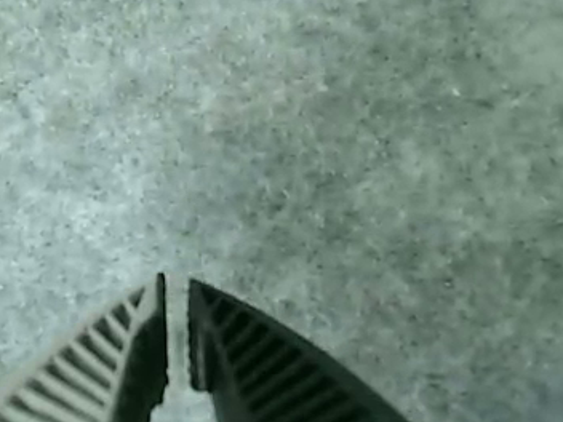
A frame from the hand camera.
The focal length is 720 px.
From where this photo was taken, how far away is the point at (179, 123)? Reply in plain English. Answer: It's about 15.8 cm away.
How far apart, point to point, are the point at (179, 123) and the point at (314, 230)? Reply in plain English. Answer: ~3.8 cm
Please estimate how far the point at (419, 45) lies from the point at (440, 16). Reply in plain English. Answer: 0.8 cm or so.
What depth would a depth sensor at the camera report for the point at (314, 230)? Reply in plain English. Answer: It's roughly 15.7 cm from the lens.
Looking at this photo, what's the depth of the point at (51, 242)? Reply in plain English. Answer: I'd say 15.9 cm.
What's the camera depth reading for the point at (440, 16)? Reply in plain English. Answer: Its depth is about 15.7 cm.
